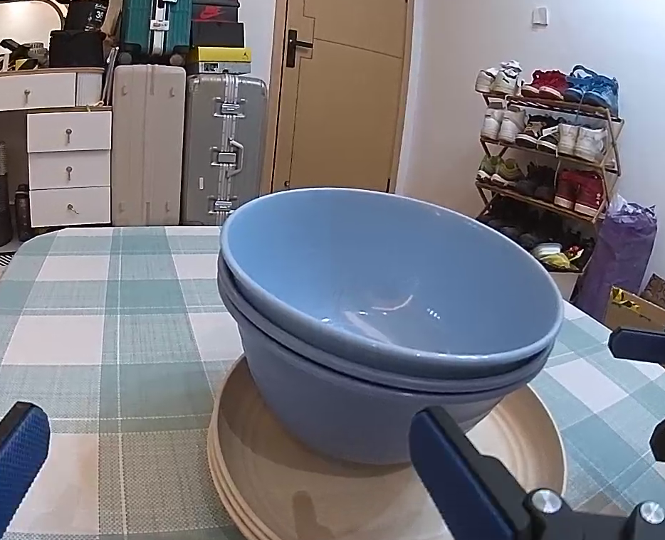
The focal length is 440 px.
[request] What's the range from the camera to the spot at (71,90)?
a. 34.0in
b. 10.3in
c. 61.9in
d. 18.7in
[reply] c. 61.9in
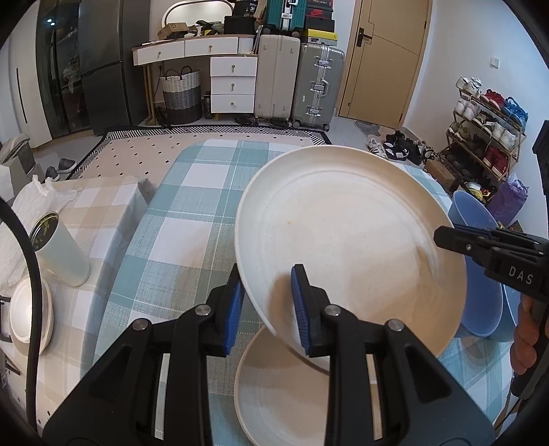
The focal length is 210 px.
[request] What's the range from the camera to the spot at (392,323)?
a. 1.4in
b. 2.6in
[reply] b. 2.6in
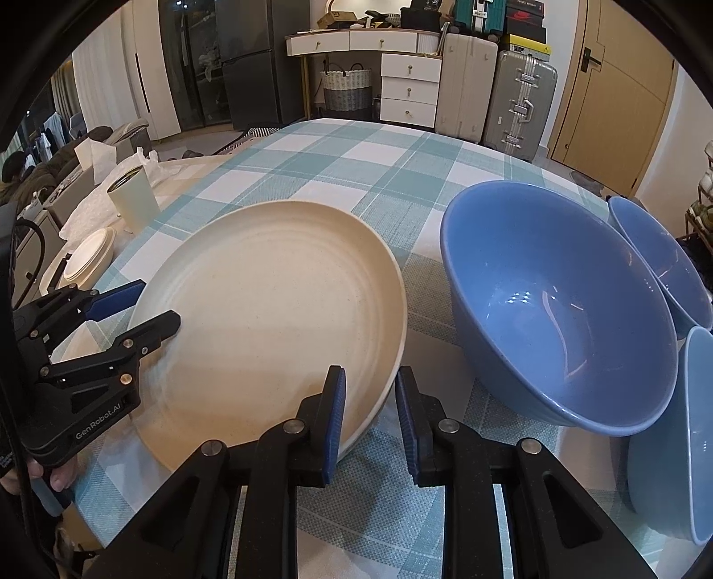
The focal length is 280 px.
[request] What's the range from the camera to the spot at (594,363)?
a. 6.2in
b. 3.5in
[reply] a. 6.2in
